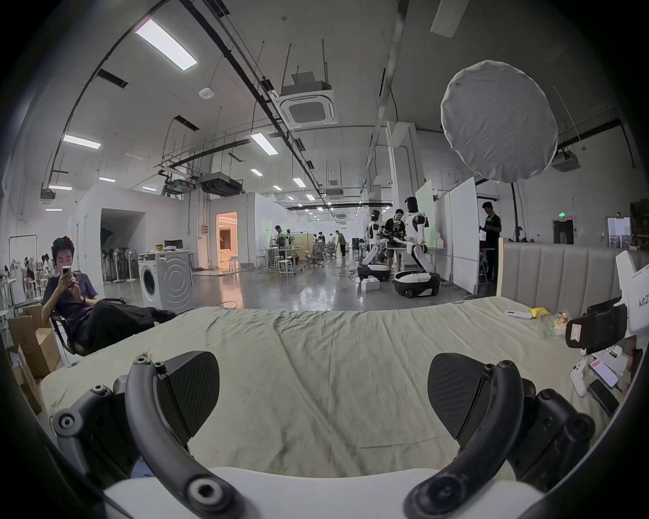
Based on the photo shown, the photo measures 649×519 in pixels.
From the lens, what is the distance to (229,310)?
1.029 meters

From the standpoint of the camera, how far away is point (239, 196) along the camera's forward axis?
6.708 m

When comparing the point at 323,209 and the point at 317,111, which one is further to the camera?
the point at 323,209

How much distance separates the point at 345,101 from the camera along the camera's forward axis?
160.51 inches

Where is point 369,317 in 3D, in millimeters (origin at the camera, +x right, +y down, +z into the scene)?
(218, 282, 903)

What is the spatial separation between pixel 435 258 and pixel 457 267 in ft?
3.614

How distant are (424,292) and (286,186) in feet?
22.653

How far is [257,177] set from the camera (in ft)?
23.599

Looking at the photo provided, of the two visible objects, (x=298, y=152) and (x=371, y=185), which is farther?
(x=371, y=185)

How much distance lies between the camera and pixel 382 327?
0.781 m

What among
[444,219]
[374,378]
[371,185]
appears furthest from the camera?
[371,185]

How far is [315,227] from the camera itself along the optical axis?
24.207 ft

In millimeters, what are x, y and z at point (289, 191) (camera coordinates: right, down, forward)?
(-1499, -2914, 7715)

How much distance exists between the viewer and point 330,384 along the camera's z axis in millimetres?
436

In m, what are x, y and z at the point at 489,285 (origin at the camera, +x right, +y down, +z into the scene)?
(3.303, 0.499, 2.908)

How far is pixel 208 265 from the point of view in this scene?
21.636ft

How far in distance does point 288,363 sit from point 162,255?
90.19 inches

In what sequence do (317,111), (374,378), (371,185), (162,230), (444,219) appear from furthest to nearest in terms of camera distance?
(371,185), (162,230), (444,219), (317,111), (374,378)

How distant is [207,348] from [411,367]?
702mm

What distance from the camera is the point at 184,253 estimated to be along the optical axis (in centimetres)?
217.8

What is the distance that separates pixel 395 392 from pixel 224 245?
770.2 centimetres

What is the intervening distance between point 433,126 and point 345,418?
7.637 m

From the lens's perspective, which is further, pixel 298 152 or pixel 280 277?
pixel 298 152
